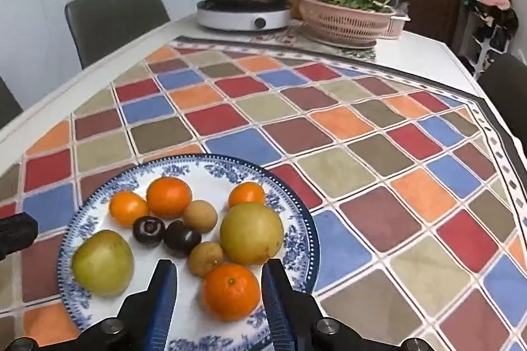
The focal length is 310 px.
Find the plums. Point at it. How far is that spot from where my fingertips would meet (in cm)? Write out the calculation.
Where the fingertips would meet: pixel (221, 270), depth ≈ 12.9 cm
Plums: pixel (181, 237), depth ≈ 23.6 cm
Ahead = object depth - fingertip depth = 23.6 - 12.9 = 10.7 cm
Right of the fingertips ≈ -3.0 cm
Down from the fingertips ≈ 0.3 cm
Total distance = √(ahead² + right² + down²) = √(10.7² + (-3.0)² + 0.3²) = 11.1 cm
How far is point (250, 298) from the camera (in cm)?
19.2
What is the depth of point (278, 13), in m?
0.641
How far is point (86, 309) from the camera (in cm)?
20.3
